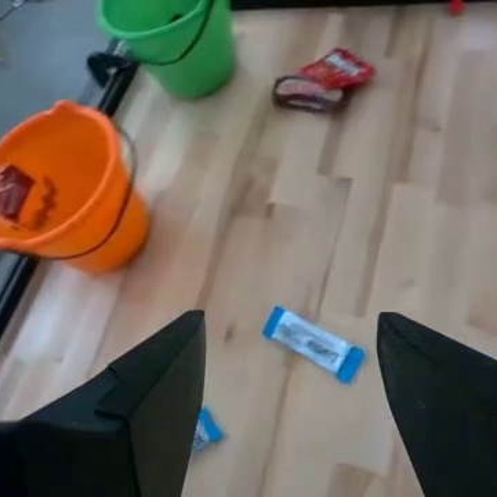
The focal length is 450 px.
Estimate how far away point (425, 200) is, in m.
0.460
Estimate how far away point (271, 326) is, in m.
0.432
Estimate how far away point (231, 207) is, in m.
0.521
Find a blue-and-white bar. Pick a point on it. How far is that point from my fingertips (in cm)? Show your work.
Where the fingertips would meet: at (294, 330), depth: about 11.0 cm
Blue-and-white bar: at (314, 344), depth: about 41.4 cm
Forward = object depth - fingertip depth = 41.4 - 11.0 = 30.4 cm
Right of the fingertips: about 4.7 cm
Down from the fingertips: about 6.6 cm
Distance = sqrt(forward^2 + right^2 + down^2) = sqrt(30.4^2 + 4.7^2 + 6.6^2) = 31.5 cm
